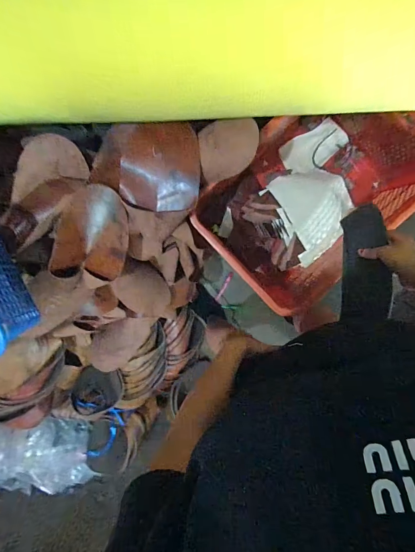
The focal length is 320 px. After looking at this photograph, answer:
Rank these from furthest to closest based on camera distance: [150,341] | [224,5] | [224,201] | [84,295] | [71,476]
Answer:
[71,476]
[150,341]
[224,201]
[84,295]
[224,5]

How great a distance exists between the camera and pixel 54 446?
117.3 cm

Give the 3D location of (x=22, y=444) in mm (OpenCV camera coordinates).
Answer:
(-717, 653, 1222)

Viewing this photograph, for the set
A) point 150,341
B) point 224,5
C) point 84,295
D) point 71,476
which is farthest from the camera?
point 71,476

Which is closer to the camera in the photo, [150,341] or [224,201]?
[224,201]

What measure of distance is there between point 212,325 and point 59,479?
2.745ft

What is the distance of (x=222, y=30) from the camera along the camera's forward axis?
0.600 metres

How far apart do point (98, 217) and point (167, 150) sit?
0.197 m

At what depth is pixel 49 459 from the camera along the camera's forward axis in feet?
3.833

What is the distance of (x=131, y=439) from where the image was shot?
1.150 meters

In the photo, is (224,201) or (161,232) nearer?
(161,232)

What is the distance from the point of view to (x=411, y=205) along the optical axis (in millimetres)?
683

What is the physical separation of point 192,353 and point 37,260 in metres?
0.704

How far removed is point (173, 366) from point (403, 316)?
2.739 ft

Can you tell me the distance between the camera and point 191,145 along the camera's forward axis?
0.631 m

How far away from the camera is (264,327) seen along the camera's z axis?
1.223 metres

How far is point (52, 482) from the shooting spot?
3.907 feet

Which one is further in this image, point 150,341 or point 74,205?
point 150,341

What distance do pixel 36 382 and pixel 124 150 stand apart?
27.52 inches

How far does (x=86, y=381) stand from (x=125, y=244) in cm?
62.5

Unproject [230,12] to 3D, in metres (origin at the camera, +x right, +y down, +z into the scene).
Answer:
(0.043, -0.490, 0.585)

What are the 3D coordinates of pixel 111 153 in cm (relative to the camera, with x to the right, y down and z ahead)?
(-19.6, -25.1, 64.5)

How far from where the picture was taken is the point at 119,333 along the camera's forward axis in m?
0.998
